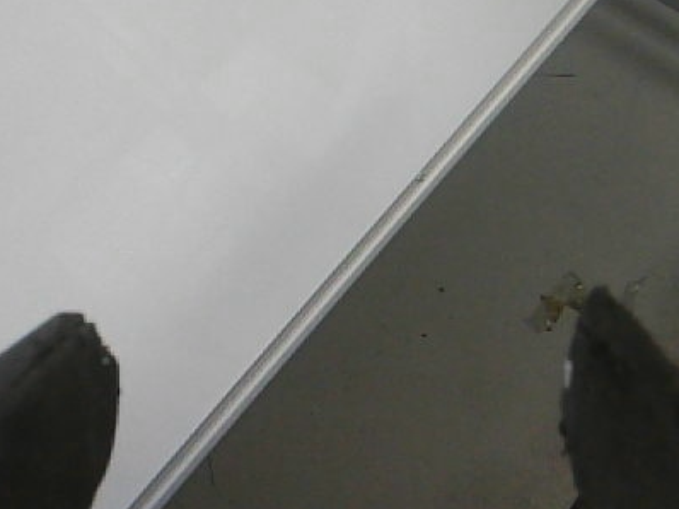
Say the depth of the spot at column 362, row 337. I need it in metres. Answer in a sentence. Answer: In camera coordinates, the spot at column 362, row 337 has a depth of 1.157 m.
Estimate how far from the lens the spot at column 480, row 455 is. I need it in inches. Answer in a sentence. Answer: The range from the camera to the spot at column 480, row 455 is 43.1 in.
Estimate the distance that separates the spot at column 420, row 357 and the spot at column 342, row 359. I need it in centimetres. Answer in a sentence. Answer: The straight-line distance between the spot at column 420, row 357 and the spot at column 342, row 359 is 10.6 cm.
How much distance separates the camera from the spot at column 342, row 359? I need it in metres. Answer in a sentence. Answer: In this image, the depth of the spot at column 342, row 359 is roughly 1.151 m.
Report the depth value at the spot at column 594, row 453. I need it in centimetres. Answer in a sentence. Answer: Seen from the camera, the spot at column 594, row 453 lies at a depth of 11.0 cm.
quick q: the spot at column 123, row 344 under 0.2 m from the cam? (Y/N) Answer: N
